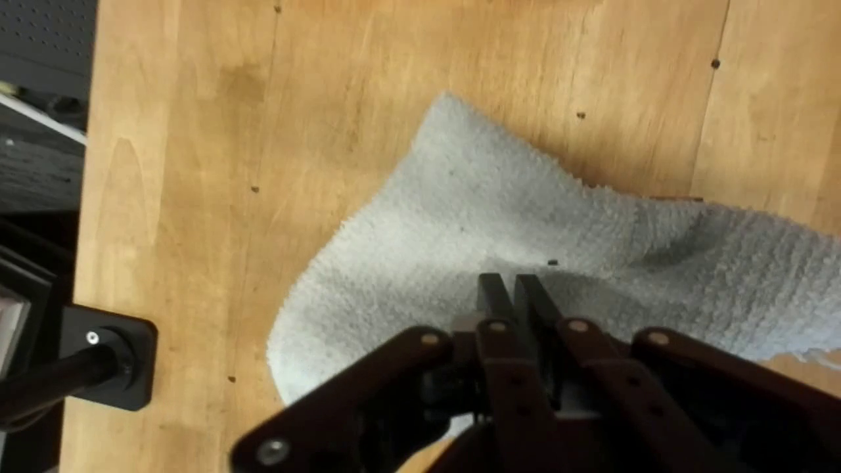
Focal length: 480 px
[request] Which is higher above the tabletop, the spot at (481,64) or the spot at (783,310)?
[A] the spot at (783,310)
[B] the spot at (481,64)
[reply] A
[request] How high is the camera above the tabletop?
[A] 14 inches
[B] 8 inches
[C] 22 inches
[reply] A
